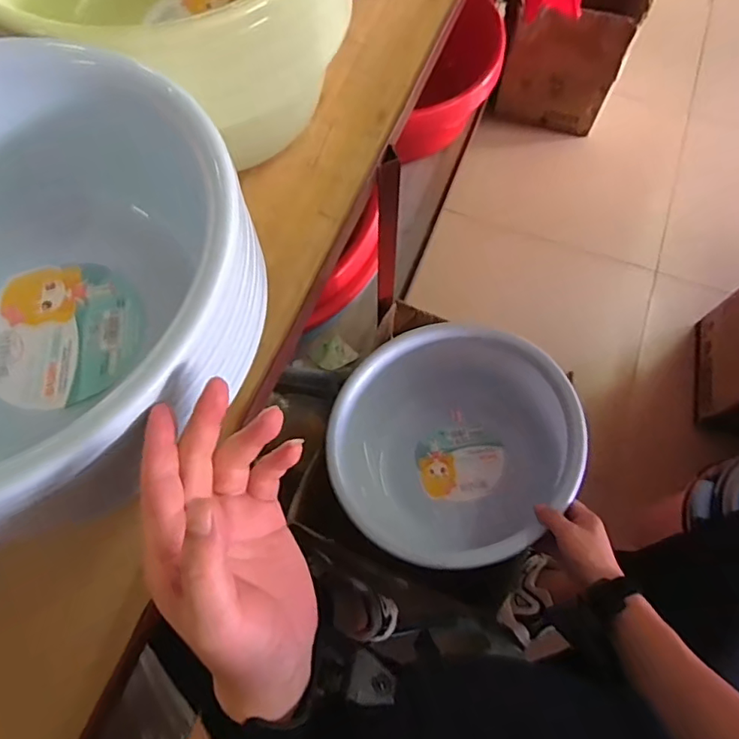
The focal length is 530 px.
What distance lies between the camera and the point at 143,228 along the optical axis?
1.679 ft

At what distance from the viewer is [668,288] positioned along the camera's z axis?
1381 mm

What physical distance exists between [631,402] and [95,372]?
1200 mm

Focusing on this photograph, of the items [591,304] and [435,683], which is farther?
[591,304]

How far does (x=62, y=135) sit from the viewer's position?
0.455m

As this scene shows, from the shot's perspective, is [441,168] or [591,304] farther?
[441,168]

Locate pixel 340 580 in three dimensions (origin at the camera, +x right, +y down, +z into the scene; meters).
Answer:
(-0.048, 0.353, 0.888)

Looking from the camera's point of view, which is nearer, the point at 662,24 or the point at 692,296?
the point at 692,296

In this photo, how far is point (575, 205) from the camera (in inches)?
71.40

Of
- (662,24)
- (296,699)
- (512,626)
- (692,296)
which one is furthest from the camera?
(662,24)

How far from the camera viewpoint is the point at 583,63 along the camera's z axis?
4.548 feet

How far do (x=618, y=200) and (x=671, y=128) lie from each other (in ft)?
0.777

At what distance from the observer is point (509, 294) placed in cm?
129.4

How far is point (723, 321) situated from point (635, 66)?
1.093 metres

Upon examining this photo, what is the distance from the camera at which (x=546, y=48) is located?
4.484 ft

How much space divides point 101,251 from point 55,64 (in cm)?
15.4

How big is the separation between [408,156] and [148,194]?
98.1cm

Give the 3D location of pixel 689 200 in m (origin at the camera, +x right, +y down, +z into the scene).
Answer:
(0.940, -0.496, 1.563)

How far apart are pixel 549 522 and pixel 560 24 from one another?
124.1cm

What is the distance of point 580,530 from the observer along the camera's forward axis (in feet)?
2.025

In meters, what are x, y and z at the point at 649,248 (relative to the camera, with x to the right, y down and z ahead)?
(0.878, -0.378, 1.667)

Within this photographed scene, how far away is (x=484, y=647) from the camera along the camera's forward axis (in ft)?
2.879

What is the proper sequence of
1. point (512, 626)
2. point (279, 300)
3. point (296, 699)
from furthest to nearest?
point (512, 626), point (279, 300), point (296, 699)
